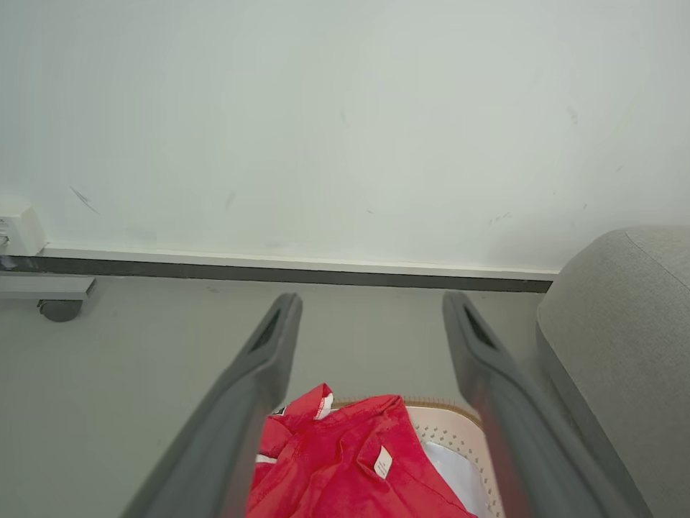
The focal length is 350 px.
Question: Determine whether the point at column 397, row 363 is located at a distance greater than 1000 millimetres from the camera. True or false?
Answer: false

Question: Estimate the camera's range to the point at column 160, row 155. Report lengths in millimetres.
Answer: 646 millimetres

Question: Distance from camera to the clothing located at column 350, row 467: does it exceed 520 millimetres? True or false?
Answer: false

